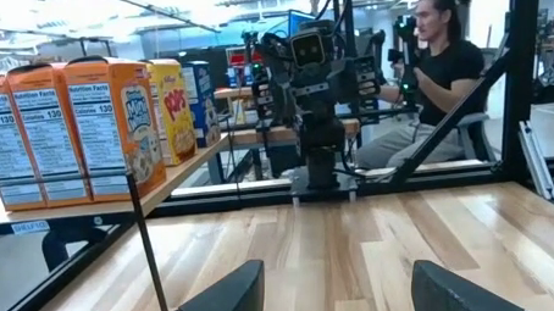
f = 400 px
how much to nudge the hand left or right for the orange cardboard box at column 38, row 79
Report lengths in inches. Left by 9.2 inches
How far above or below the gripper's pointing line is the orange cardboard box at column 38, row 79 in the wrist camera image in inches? Up by 1.8 inches
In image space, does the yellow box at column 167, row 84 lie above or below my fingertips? Above
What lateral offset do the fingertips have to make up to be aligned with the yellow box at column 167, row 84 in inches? Left by 7.2 inches
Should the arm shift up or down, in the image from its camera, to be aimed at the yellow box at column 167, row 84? Up
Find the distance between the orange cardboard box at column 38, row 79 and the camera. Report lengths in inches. 12.8 inches
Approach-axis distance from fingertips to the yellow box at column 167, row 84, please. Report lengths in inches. 16.1 inches
